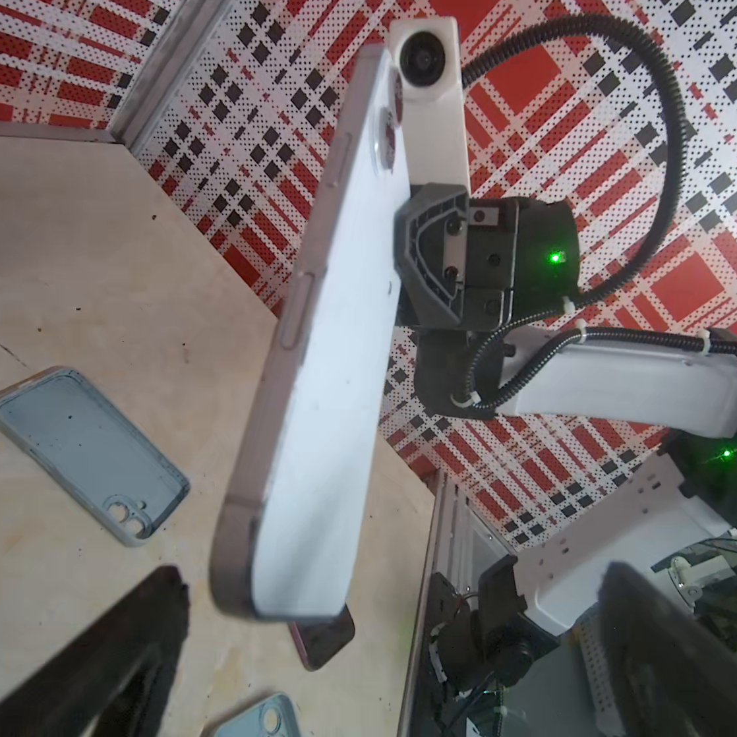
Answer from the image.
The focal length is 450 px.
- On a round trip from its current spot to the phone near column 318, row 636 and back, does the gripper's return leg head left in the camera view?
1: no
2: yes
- 1
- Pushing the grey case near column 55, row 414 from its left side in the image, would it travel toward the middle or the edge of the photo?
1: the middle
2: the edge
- 1
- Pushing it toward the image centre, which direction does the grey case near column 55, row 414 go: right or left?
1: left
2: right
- 2
